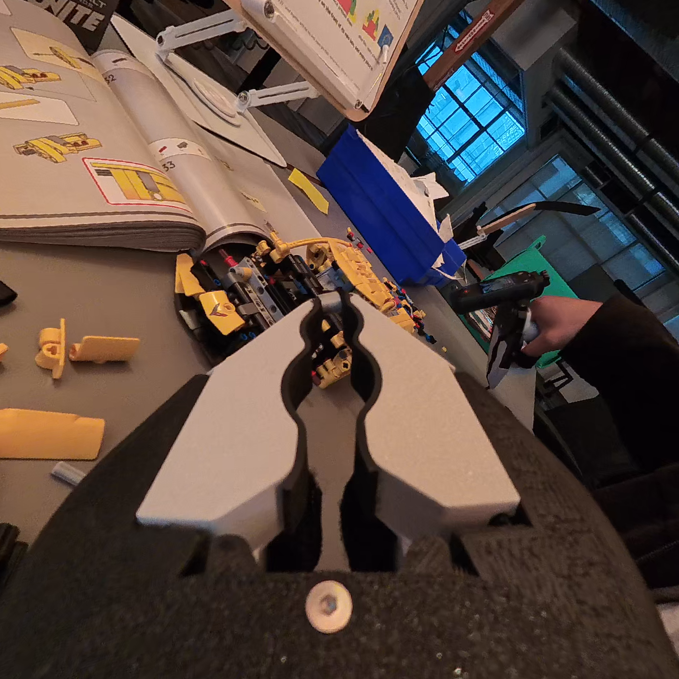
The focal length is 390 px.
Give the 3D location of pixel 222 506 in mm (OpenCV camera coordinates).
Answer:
(-20, 28, 65)

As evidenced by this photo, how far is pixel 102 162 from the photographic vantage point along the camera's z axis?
22.0 centimetres

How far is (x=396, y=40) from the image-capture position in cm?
54.0

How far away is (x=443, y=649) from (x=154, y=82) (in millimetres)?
408

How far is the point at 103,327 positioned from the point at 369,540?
178 mm

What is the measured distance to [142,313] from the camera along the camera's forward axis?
211 millimetres

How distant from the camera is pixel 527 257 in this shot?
4.836ft

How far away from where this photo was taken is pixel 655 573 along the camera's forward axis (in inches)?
11.73

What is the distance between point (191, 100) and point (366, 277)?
329 mm

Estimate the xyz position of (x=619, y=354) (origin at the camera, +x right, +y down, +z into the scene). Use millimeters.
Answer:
(346, 18, 482)

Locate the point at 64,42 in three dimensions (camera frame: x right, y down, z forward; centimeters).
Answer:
(-18.4, -19.8, 25.6)

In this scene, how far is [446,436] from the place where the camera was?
0.079 m

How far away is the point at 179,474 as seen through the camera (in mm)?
71

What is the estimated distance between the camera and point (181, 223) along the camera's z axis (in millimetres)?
237

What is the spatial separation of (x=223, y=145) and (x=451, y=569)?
0.491 m

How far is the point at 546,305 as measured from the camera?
1.754 feet

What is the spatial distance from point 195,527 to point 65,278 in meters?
0.177
